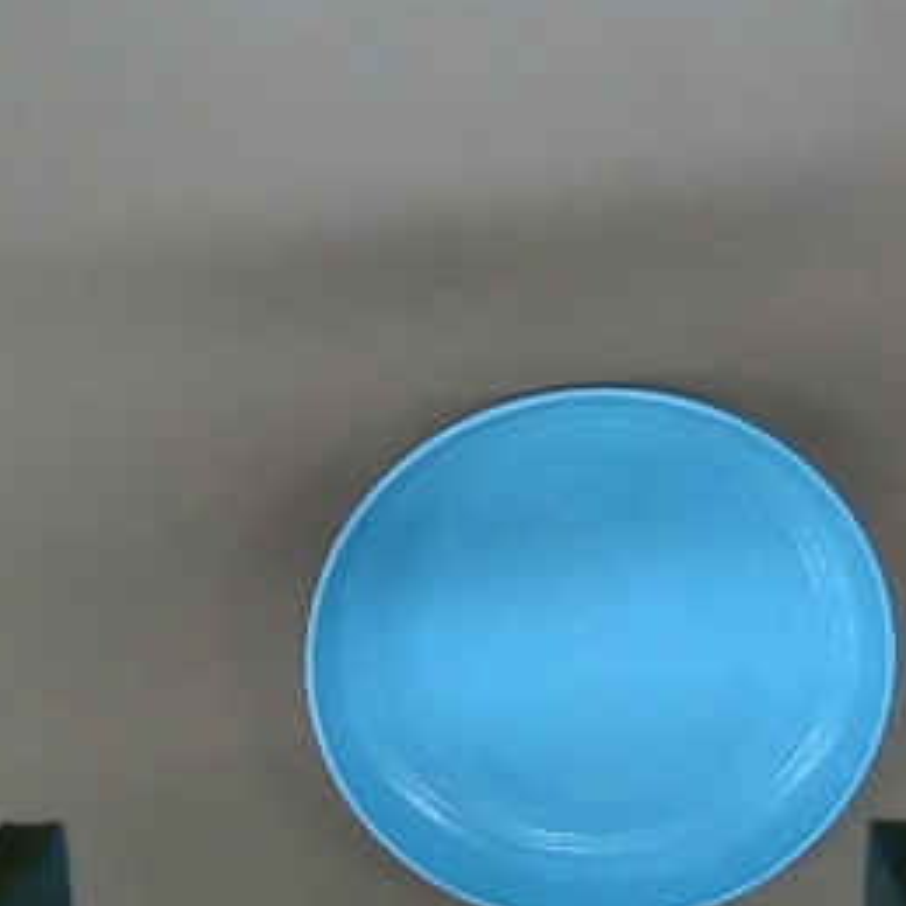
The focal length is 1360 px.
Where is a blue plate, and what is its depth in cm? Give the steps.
Position in the image: (603, 641)
Opposite edges: (309, 657), (893, 657)
Apparent size = 893 - 309 = 584 px
Physical size ≈ 19.5 cm
Distance = focal length * physical size / apparent size = 1360 * 19.5 / 584 = 45.4 cm
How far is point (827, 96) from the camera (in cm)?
43.5
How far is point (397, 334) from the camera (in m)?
0.450
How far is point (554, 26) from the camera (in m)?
0.429
